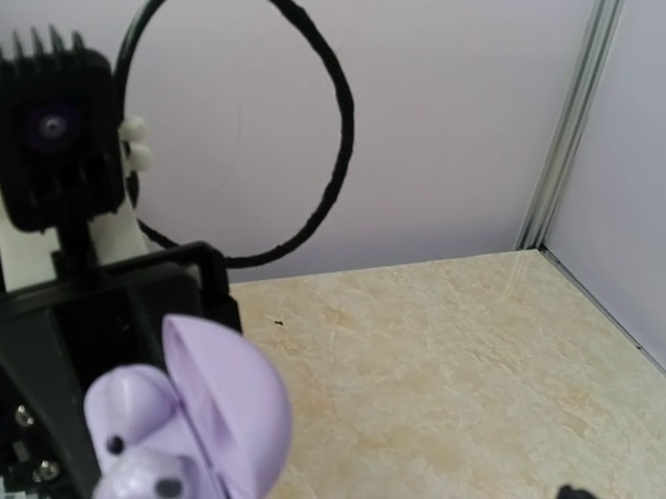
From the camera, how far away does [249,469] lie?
3.38 inches

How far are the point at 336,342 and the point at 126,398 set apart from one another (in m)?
0.546

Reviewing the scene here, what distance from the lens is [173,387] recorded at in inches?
4.46

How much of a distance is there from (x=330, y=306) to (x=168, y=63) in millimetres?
360

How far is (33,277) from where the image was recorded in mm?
165

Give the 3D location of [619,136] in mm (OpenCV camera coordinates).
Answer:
(440, -171, 731)

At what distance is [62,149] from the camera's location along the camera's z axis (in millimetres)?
129

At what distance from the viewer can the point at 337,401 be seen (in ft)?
1.843

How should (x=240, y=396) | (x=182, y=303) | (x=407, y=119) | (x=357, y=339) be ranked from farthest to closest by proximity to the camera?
(x=407, y=119)
(x=357, y=339)
(x=182, y=303)
(x=240, y=396)

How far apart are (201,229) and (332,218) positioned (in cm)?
19.0

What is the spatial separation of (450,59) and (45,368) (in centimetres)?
67.0

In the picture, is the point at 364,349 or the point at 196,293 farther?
the point at 364,349

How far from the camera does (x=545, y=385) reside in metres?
0.613

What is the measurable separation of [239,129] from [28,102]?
0.540m

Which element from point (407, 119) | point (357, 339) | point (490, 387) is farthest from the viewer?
point (407, 119)

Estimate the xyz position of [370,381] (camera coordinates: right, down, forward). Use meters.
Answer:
(0.049, 0.149, 0.592)

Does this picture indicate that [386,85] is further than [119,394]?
Yes

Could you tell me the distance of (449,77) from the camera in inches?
27.53

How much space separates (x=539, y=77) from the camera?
74.9 cm

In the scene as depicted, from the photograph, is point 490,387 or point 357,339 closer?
point 490,387

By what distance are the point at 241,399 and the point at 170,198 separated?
1.989ft

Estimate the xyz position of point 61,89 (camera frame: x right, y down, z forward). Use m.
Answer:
(-0.065, -0.039, 0.119)

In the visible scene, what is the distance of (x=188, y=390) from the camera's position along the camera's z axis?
10.8 centimetres
